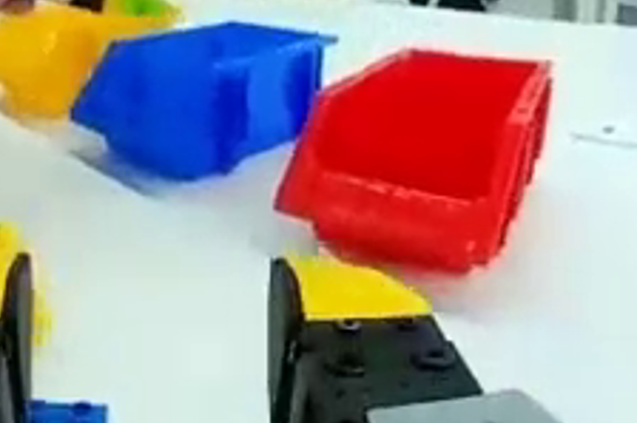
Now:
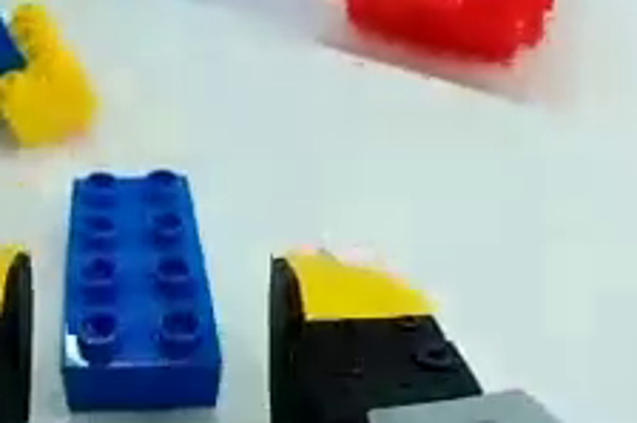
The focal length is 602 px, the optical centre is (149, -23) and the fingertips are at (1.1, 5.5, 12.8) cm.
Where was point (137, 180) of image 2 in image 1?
[65, 407]
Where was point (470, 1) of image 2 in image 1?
[429, 223]
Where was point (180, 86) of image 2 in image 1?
[144, 308]
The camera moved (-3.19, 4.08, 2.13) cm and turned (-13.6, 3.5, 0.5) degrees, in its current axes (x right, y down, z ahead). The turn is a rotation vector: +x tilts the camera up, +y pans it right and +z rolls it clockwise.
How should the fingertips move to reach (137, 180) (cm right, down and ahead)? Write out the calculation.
Same point in image 1: (65, 407)
Lens distortion: too large to triangulate
Estimated depth ≈ 15.4 cm
Right of the camera ≈ -0.3 cm
Down from the camera ≈ 5.4 cm
Offset = (right, down, depth) - fingertips = (-0.3, 5.4, 15.4) - (1.1, 5.5, 12.8) = (-1.4, -0.1, 2.6) cm
Would closing now pinch that exact spot? no
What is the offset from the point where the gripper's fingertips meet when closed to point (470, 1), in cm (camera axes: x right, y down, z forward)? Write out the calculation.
Same point in image 1: (429, 223)
Lens distortion: large, but it has little effect on this depth
Corrected for the turn = (429, 223) rotated by (13.6, -3.5, -0.5) degrees = (371, 62)
Shift in x = 371 - 470 = -99 px
Pixels from centre = 371 - 149 = 222 px
Depth = (focal length · move right - pixels from centre · move ahead) / shift = (602 · (-3.19) - 222 · 2.13) / (-99) = (-1920.38 - 472.86) / (-99) = -2393.24 / (-99) = 24.2 cm
Right of the camera ≈ 14.4 cm
Down from the camera ≈ 1.1 cm
Offset = (right, down, depth) - fingertips = (14.4, 1.1, 24.2) - (1.1, 5.5, 12.8) = (13.3, -4.4, 11.4) cm
Would closing now pinch that exact spot? no
